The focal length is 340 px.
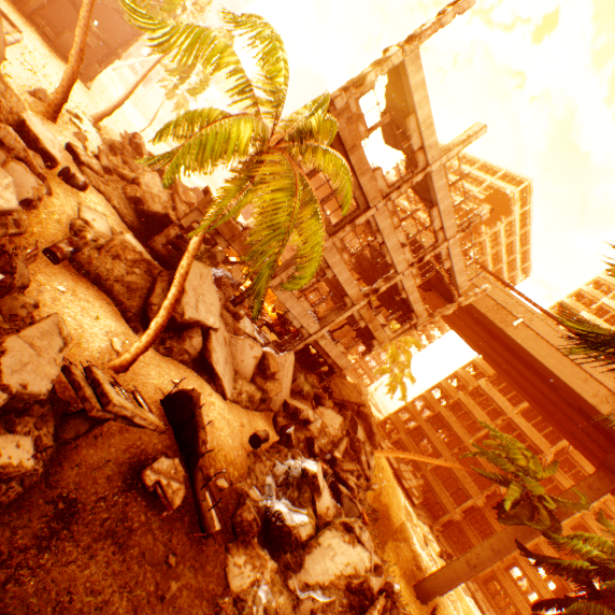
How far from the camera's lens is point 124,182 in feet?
55.1

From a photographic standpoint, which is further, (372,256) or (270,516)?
(372,256)

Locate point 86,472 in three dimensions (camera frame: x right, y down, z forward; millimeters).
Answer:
(-4445, 3306, 6880)

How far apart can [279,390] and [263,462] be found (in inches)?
164

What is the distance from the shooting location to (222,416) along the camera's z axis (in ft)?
38.7

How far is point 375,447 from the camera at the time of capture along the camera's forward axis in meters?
26.9

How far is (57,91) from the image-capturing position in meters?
14.1

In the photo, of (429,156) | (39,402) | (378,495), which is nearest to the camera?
(39,402)

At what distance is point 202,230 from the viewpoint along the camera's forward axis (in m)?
7.38

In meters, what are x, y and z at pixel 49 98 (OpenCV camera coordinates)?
(-12.46, -10.12, 16.21)

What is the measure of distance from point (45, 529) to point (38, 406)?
2040 millimetres

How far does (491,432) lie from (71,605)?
23843 millimetres

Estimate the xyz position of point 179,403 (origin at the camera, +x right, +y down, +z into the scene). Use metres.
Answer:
(-3.47, 2.58, 9.24)

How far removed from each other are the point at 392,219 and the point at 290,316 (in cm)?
715

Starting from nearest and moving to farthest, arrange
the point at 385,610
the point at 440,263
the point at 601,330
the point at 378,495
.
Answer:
the point at 601,330, the point at 385,610, the point at 440,263, the point at 378,495

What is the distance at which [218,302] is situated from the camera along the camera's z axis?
45.2 ft

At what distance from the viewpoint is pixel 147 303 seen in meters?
11.4

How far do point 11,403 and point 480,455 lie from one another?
78.1ft

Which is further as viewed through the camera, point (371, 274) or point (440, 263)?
point (371, 274)

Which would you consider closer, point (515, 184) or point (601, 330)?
point (601, 330)

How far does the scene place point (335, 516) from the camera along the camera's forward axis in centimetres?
1321

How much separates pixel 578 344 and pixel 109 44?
3860 centimetres

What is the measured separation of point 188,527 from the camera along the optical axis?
318 inches
